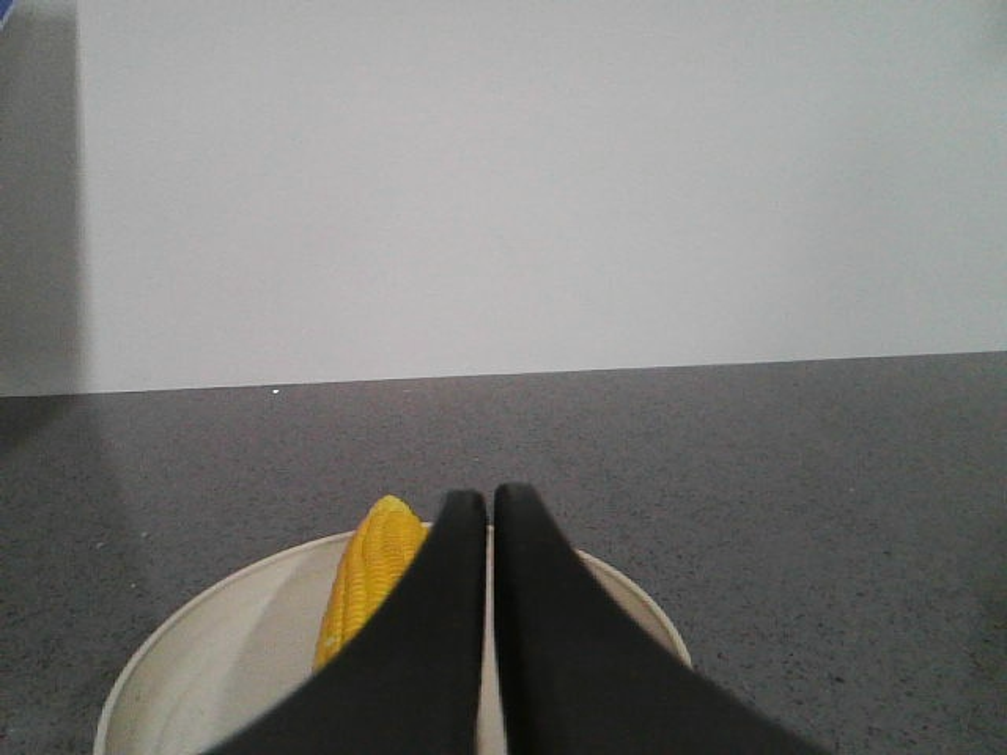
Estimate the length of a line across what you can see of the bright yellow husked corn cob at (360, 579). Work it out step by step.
True size ≈ 6.5 cm
Endpoints: (317, 645), (408, 508)
Apparent size = √((408 − 317)² + (645 − 508)²) = 164 px
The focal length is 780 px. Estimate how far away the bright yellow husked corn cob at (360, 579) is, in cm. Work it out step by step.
Distance = focal length × true size / apparent size = 780 × 6.5 / 164 = 30.9 cm
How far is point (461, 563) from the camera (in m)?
0.09
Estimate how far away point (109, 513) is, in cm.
44.7
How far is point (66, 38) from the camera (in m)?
0.59
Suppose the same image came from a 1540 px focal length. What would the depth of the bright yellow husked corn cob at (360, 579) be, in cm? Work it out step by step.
Distance = focal length × true size / apparent size = 1540 × 6.5 / 164 = 61.0 cm
